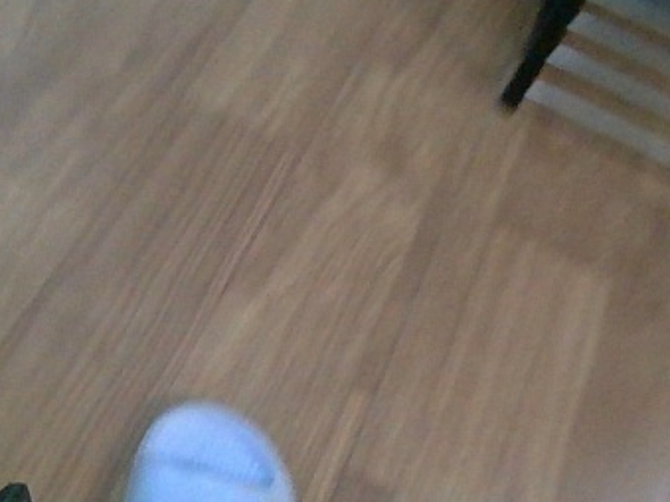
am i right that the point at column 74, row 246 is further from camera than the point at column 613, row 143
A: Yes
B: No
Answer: B
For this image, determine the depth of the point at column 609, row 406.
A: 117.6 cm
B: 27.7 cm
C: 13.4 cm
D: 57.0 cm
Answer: D
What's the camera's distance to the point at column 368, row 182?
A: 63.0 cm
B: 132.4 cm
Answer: A
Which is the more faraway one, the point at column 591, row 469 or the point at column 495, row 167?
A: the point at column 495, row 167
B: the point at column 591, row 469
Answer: A
